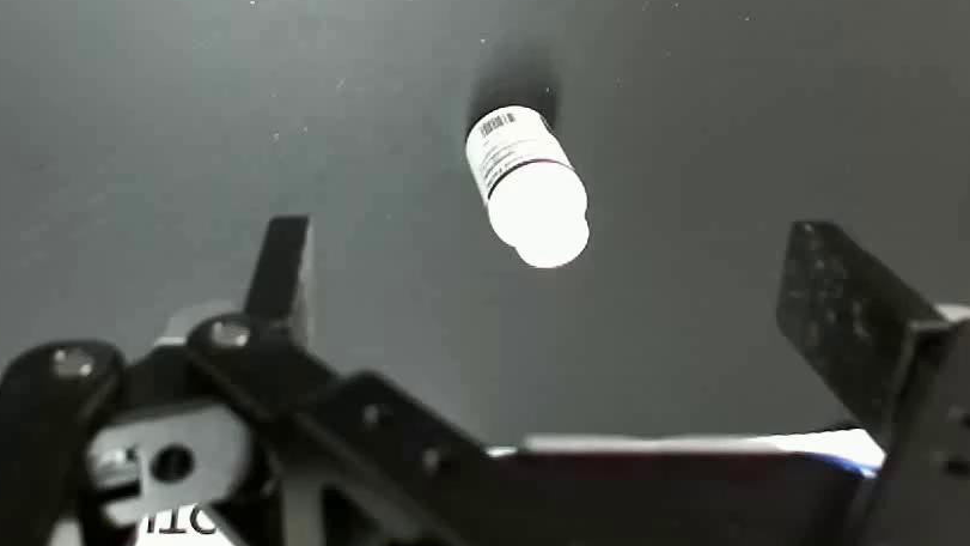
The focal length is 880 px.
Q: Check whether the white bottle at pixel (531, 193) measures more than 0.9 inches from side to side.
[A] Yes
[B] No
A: A
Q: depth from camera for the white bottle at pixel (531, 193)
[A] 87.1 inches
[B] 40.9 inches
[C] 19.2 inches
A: C
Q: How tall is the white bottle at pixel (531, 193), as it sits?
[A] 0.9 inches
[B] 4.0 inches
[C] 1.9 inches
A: B
